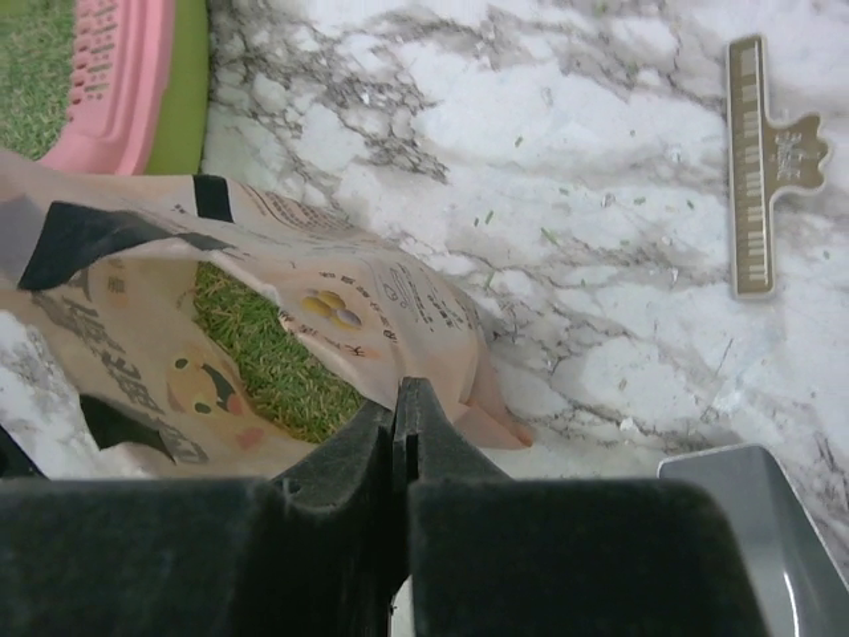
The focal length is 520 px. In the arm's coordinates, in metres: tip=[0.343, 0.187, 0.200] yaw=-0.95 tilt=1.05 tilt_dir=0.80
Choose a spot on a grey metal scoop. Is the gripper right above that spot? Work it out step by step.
Grey metal scoop: pixel (800, 587)
Where the gripper would land: (501, 391)
Gap right in the picture ~ 0.153 m
Gap up in the picture ~ -0.102 m
Picture right, in the arm's axes = (cos(yaw), sin(yaw)) = (cos(-0.95), sin(-0.95)) = (0.582, -0.813)
Picture up, in the arm's axes = (-sin(yaw), cos(yaw)) = (0.813, 0.582)
Move = gap right * picture right + gap up * picture up = 0.153 * (0.582, -0.813) + (-0.102) * (0.813, 0.582) = (0.006, -0.184) m
New position = tip + move = (0.343, 0.187) + (0.006, -0.184) = (0.349, 0.003) m
Length of the move = sqrt(0.006**2 + (-0.184)**2) = 0.184 m
Lined up (within 0.02 m)? 0.184 >= 0.02, so no
